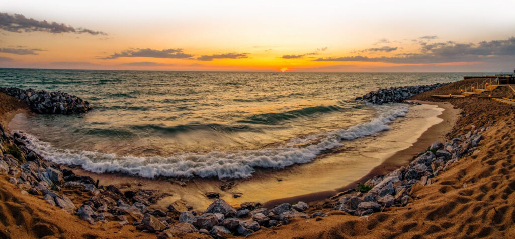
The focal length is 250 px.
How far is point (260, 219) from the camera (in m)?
5.416
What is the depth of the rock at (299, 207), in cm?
628.9
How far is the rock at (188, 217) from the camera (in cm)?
544.1
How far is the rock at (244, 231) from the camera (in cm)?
494.5
